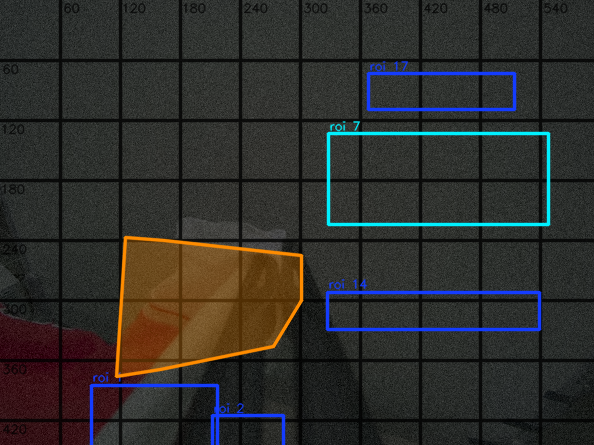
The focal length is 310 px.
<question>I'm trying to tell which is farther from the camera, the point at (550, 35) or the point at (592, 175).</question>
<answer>the point at (592, 175)</answer>
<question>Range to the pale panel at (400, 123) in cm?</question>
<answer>38.8 cm</answer>
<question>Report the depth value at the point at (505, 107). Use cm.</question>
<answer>35.8 cm</answer>
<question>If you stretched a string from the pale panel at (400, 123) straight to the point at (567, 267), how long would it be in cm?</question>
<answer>29.2 cm</answer>
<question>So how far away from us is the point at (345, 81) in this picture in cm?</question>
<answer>37.8 cm</answer>
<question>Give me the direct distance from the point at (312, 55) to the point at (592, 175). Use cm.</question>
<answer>35.5 cm</answer>
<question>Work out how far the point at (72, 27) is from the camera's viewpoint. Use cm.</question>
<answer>41.3 cm</answer>
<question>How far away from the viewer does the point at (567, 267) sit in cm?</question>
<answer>41.9 cm</answer>
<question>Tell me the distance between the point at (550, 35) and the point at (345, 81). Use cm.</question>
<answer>21.0 cm</answer>
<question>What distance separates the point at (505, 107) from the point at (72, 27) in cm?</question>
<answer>59.6 cm</answer>
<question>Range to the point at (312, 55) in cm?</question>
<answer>37.3 cm</answer>
